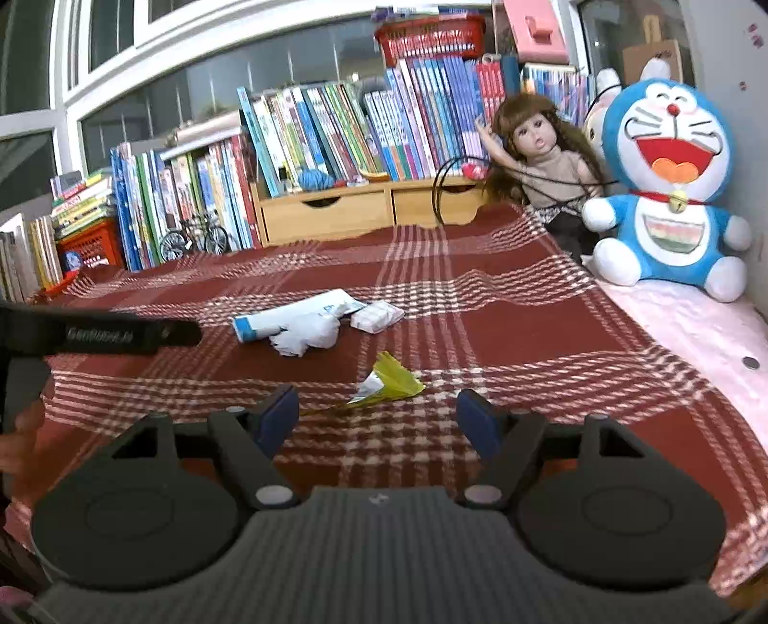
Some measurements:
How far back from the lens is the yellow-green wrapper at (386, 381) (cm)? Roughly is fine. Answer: Approx. 22 cm
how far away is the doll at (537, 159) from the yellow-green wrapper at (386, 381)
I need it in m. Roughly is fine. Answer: Approx. 0.44 m
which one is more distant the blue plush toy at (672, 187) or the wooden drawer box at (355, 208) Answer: The wooden drawer box
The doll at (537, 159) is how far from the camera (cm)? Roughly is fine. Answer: Approx. 47 cm
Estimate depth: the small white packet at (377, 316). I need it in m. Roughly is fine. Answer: Approx. 0.30 m
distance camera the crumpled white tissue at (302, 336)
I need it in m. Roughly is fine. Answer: Approx. 0.28 m
